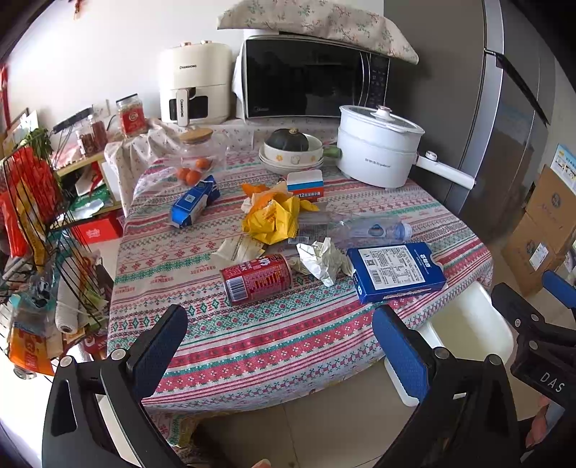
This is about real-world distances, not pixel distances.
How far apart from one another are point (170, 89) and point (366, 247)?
680 mm

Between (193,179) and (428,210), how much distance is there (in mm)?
590

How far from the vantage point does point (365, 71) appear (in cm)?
48.6

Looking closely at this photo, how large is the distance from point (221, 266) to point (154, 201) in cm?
26.8

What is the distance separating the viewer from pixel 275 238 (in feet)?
1.09

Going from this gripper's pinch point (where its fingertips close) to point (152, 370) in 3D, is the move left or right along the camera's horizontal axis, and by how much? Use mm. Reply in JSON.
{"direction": "left", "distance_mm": 52}

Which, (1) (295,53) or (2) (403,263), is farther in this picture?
(1) (295,53)

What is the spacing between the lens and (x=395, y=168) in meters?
0.46

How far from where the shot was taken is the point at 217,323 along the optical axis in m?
0.26

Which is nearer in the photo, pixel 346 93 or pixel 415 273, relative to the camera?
pixel 415 273

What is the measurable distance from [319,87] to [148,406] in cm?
78.1

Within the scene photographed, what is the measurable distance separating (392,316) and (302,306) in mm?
200

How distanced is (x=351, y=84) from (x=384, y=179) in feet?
1.10

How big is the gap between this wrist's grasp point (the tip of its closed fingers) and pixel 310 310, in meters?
0.17

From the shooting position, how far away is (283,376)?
0.22m

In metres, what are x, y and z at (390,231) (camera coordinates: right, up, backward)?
(0.192, 0.020, -0.358)

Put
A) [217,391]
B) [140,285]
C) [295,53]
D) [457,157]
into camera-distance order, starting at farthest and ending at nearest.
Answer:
[457,157]
[295,53]
[140,285]
[217,391]

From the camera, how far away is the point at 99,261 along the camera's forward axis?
0.44 m

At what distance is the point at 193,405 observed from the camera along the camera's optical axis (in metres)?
0.19

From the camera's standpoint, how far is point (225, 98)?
1.889ft

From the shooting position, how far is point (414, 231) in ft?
1.33

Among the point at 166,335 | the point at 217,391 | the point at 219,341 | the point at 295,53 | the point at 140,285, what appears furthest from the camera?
the point at 295,53

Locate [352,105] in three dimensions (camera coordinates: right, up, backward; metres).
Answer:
(0.223, 0.434, -0.575)

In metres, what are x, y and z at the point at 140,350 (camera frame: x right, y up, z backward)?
(-0.055, -0.042, -0.066)

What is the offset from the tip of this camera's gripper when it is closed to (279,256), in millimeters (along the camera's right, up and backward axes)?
(-2, 18, -154)

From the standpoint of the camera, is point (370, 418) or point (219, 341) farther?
point (370, 418)

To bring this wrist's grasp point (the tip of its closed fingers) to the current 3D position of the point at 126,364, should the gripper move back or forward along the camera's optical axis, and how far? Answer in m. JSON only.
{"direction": "back", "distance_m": 0.072}
